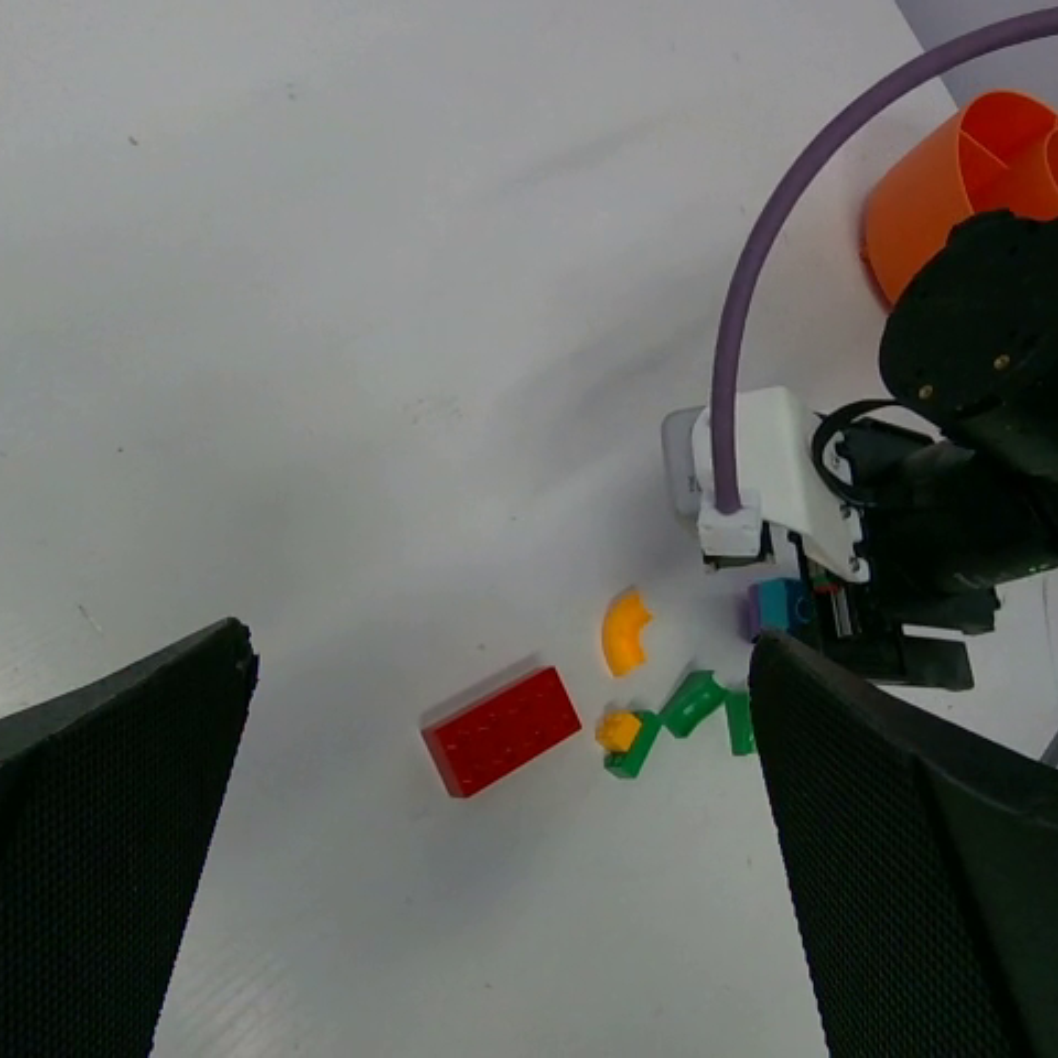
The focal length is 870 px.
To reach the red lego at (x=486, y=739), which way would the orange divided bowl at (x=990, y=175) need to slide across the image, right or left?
left
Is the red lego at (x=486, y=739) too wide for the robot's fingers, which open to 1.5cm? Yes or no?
Yes
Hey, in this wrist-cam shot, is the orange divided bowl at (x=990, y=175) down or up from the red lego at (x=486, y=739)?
up
